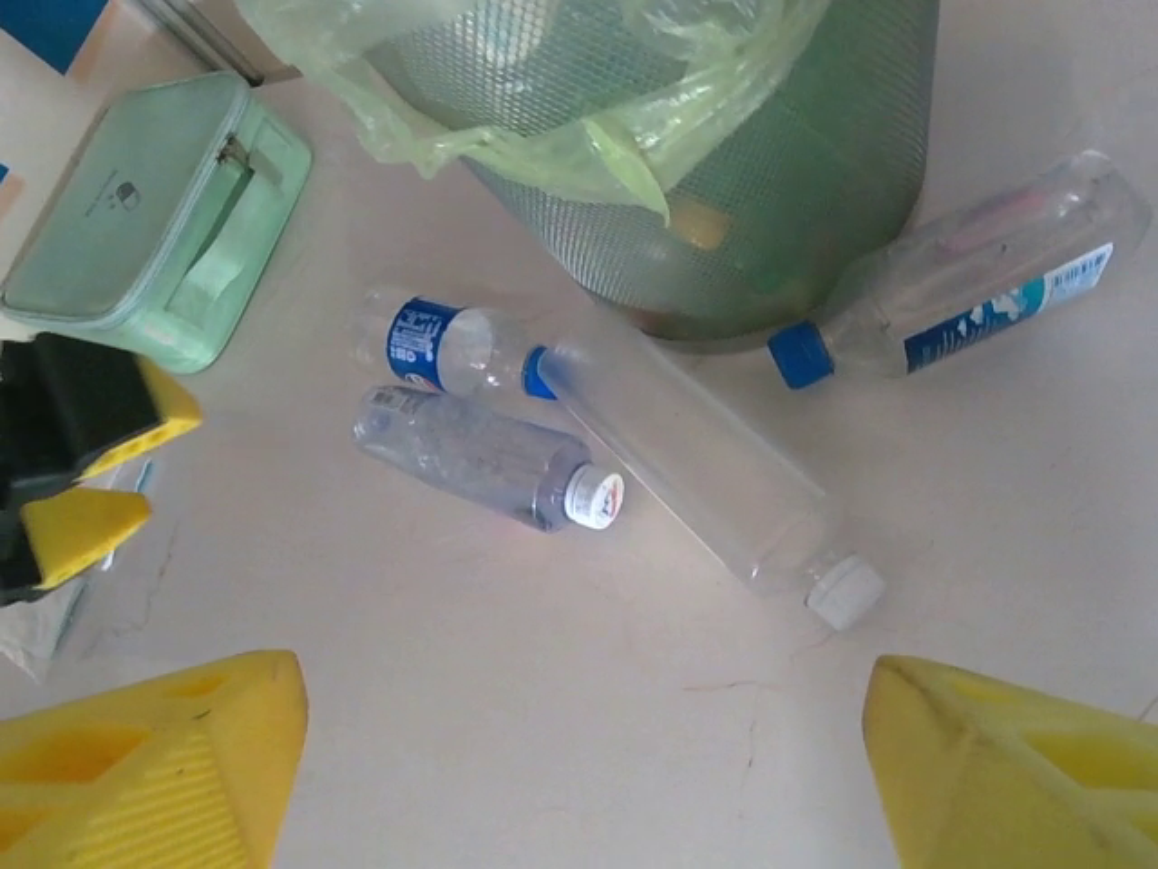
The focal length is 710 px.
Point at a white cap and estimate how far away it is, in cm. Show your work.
Location: (592, 498)
Edges: (583, 526), (604, 470)
Span in pixels = sqrt((604 - 583)^2 + (526 - 470)^2) = 60 px
Actual span: about 3.1 cm
Depth = focal length * actual span / span in pixels = 710 * 3.1 / 60 = 36.7 cm
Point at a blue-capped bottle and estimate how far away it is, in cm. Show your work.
Location: (987, 267)
Edges: (933, 221), (987, 338)
Span in pixels = sqrt((987 - 933)^2 + (338 - 221)^2) = 129 px
Actual span: about 6.0 cm
Depth = focal length * actual span / span in pixels = 710 * 6.0 / 129 = 33.0 cm
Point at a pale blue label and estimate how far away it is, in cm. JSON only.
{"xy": [1079, 276], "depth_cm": 30.9}
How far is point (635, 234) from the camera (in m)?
0.302
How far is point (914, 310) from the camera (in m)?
0.320
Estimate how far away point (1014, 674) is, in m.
0.293
